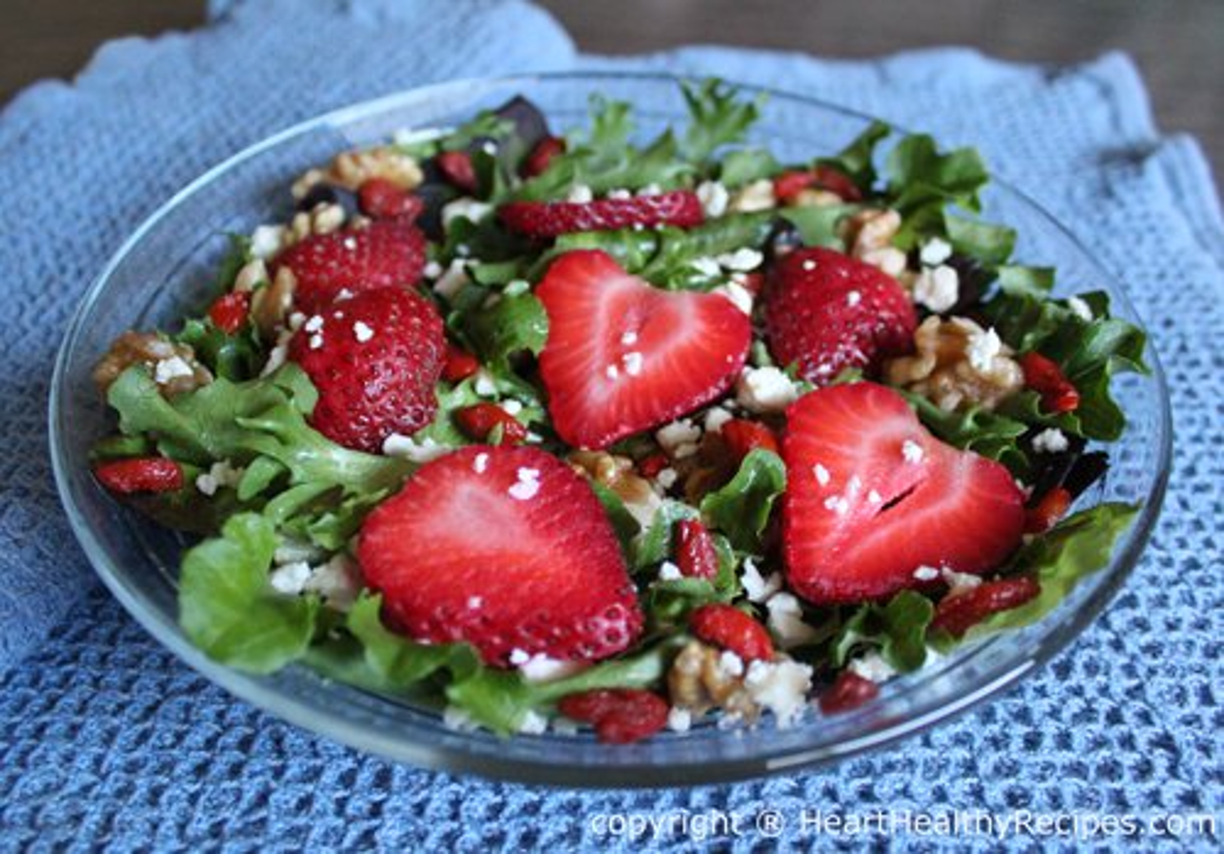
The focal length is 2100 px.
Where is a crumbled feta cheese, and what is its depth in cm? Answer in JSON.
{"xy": [779, 688], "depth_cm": 35.9}
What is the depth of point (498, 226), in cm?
46.8
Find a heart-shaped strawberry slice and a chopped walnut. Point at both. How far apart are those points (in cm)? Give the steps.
Heart-shaped strawberry slice: pixel (884, 497), depth ≈ 39.7 cm
Chopped walnut: pixel (958, 365), depth ≈ 42.5 cm
Gap across the image ≈ 3.2 cm
Depth gap = 42.5 - 39.7 = 2.8 cm
Distance = √(gap across the image² + depth gap²) = √(3.2² + 2.8²) = 4.3 cm
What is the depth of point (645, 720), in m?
0.35
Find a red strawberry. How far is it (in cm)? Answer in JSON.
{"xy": [503, 559], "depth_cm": 37.0}
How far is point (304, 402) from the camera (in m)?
0.40
